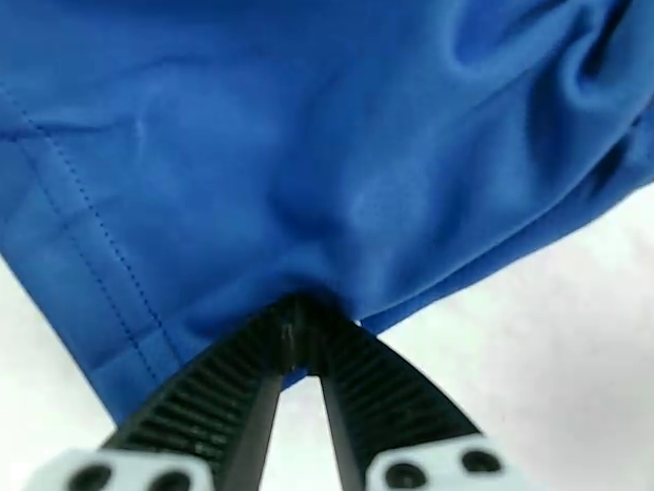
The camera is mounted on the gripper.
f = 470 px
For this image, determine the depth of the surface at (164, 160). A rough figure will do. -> Approx. 13 centimetres
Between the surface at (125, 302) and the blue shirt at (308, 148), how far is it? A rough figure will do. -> Approx. 7 centimetres
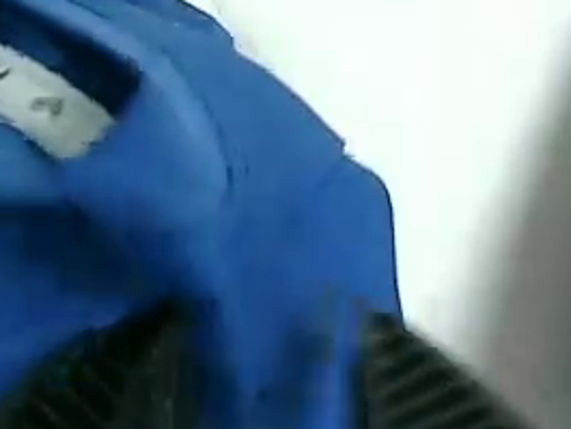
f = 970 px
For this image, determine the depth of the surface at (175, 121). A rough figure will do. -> Approx. 13 centimetres
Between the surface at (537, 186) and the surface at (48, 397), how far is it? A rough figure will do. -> Approx. 13 centimetres
